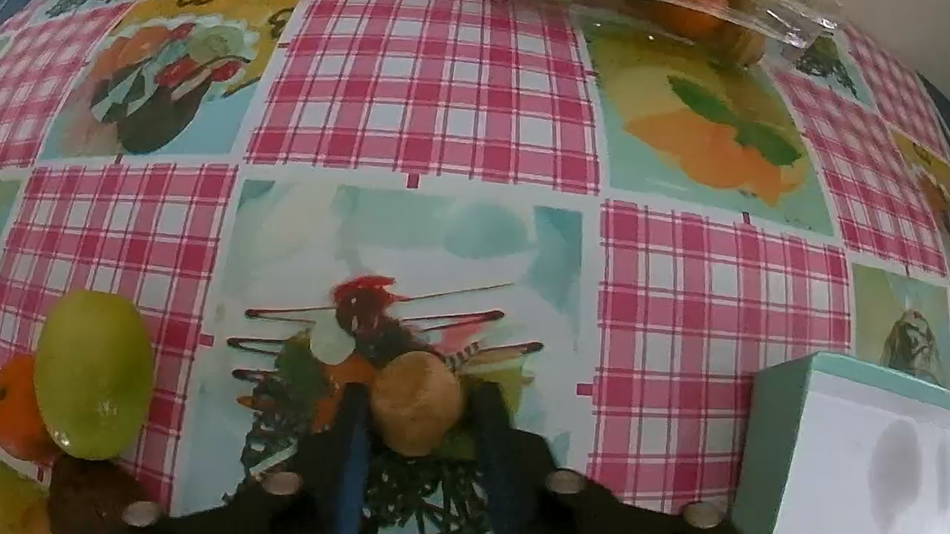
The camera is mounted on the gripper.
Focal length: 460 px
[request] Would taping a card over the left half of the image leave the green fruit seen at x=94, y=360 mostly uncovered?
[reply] No.
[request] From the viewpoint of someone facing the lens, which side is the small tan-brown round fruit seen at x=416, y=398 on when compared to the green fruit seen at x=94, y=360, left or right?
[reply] Left.
